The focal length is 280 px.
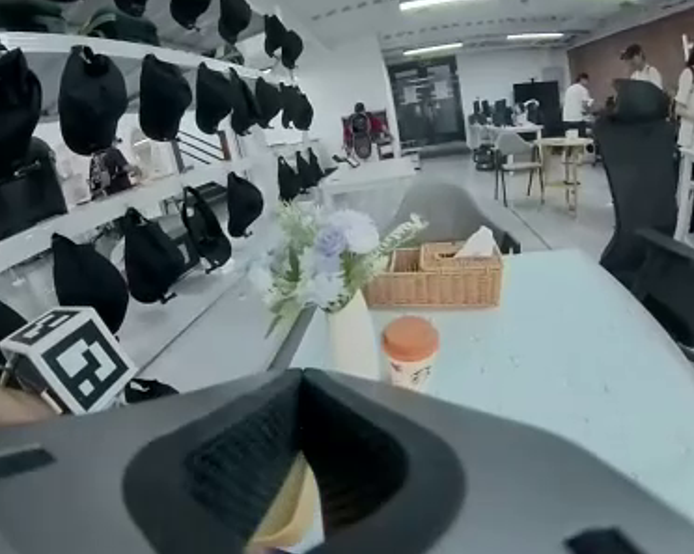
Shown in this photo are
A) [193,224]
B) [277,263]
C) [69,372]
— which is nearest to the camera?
[69,372]

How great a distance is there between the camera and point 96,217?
488 mm

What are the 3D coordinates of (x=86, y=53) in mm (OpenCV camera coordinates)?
(-597, -508, 357)

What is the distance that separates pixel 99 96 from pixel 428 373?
0.835 metres

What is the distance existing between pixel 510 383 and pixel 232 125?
48.23 inches

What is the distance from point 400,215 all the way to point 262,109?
32.18 inches

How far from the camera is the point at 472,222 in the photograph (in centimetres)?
112.4

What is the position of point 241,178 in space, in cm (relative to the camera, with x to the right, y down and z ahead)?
(-40.7, -38.1, 99.6)

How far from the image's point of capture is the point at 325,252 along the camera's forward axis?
0.320 m

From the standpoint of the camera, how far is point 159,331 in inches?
26.93

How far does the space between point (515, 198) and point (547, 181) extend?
0.442 m

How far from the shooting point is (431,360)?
41.6 cm

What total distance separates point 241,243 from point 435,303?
866 millimetres

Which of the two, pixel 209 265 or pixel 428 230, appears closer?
pixel 209 265

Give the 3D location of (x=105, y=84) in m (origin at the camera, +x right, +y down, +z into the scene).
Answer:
(-0.519, -0.407, 0.386)

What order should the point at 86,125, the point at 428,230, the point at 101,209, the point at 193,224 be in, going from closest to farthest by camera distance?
the point at 86,125 → the point at 101,209 → the point at 193,224 → the point at 428,230

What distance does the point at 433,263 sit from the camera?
63.8 centimetres

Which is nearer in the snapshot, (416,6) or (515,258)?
(515,258)

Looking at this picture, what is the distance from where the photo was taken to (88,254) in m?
0.423

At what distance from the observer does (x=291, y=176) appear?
142.0 cm

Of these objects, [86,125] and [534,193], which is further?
[534,193]

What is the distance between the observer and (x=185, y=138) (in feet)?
11.254

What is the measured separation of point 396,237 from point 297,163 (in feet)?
4.657
